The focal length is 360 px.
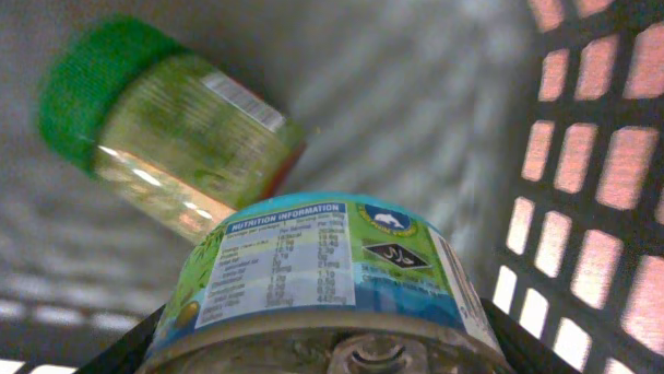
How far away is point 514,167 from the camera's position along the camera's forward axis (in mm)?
176

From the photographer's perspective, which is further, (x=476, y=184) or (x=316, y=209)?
(x=476, y=184)

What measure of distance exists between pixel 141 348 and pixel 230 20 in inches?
6.27

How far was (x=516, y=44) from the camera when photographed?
16.8 centimetres

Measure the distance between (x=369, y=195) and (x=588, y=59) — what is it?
0.111 meters

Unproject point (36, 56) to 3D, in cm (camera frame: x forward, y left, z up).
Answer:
(18.5, 15.6, 6.9)

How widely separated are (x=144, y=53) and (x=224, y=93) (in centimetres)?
3.2

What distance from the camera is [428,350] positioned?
0.187 ft

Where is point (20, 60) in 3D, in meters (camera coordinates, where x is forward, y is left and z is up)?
(0.186, 0.165, 0.067)

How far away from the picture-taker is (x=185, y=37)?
0.180 m

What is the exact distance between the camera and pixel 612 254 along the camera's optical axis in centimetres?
11.7

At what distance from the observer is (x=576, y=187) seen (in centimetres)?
13.6

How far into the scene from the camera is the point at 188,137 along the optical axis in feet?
0.417

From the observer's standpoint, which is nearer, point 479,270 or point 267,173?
point 267,173

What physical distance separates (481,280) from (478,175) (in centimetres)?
5.8

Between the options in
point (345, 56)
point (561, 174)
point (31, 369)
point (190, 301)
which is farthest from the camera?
point (31, 369)

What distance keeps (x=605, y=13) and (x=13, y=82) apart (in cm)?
27.5

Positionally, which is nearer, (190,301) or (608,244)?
(190,301)

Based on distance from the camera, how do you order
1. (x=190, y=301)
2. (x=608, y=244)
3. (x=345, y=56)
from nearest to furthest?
(x=190, y=301)
(x=608, y=244)
(x=345, y=56)

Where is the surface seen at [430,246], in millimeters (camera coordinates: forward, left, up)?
(72, -20, -12)

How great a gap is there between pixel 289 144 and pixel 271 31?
0.235ft

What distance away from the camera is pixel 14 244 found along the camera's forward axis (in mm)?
210

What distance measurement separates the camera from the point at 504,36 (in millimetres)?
170
